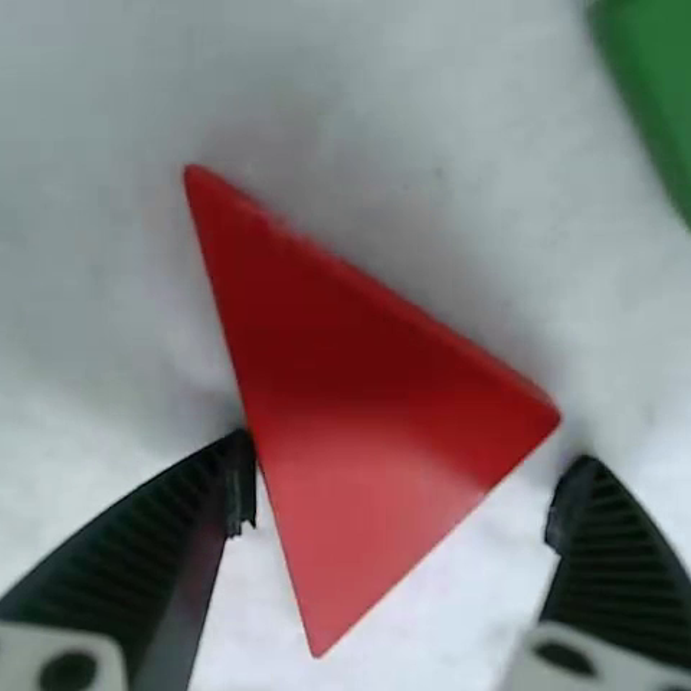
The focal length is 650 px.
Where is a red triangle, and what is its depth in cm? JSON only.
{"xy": [357, 389], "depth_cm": 10.9}
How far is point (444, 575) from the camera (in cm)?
13.5
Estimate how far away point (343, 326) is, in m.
0.10
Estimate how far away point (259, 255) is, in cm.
9.9
